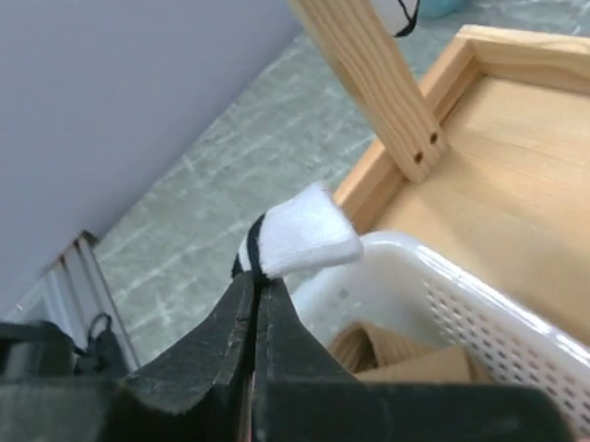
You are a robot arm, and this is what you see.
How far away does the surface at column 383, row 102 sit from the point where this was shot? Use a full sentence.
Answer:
The range from the camera to the surface at column 383, row 102 is 15.8 inches.
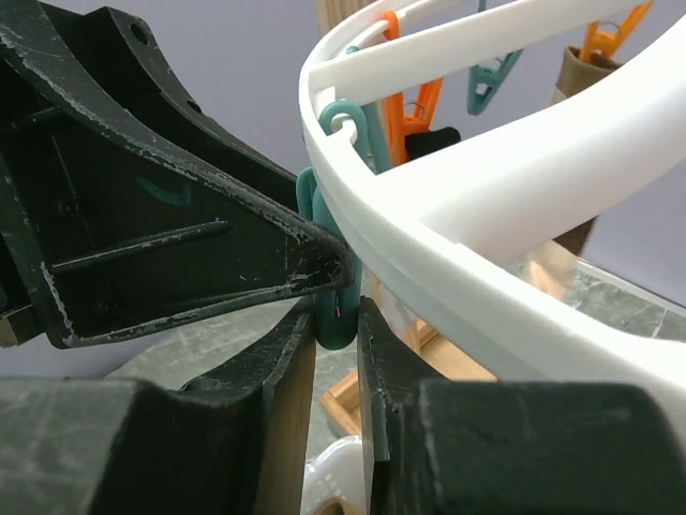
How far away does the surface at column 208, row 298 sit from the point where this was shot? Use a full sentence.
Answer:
The range from the camera to the surface at column 208, row 298 is 4.8 inches.
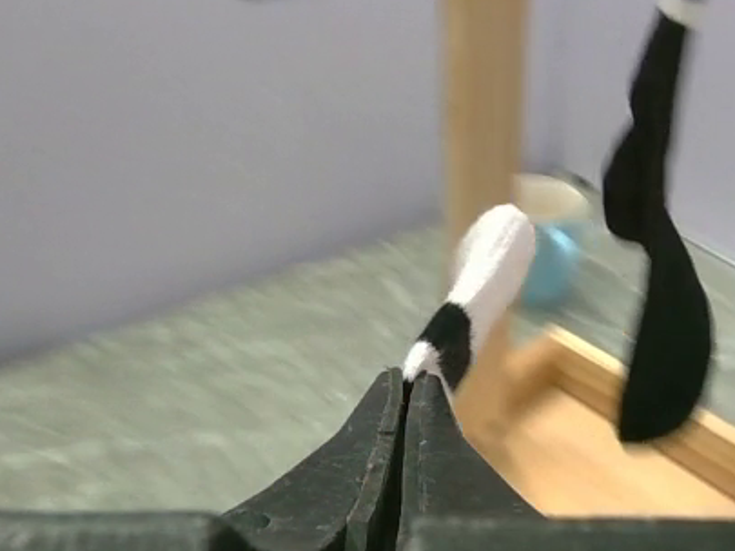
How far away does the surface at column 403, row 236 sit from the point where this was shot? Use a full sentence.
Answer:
The range from the camera to the surface at column 403, row 236 is 31.8 inches.
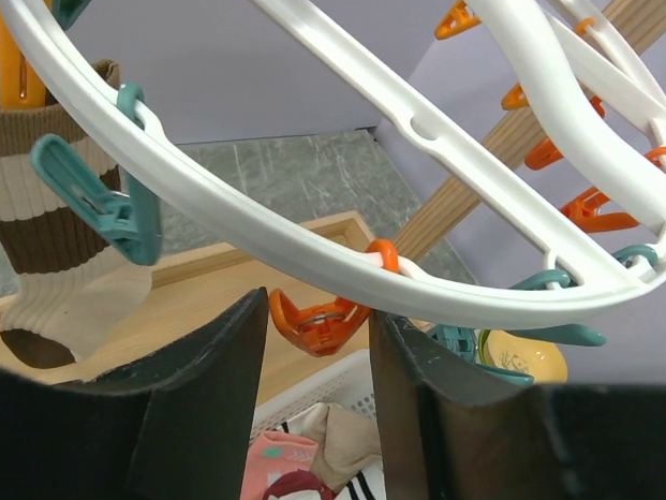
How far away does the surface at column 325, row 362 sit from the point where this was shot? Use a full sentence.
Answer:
The range from the camera to the surface at column 325, row 362 is 22.9 inches.
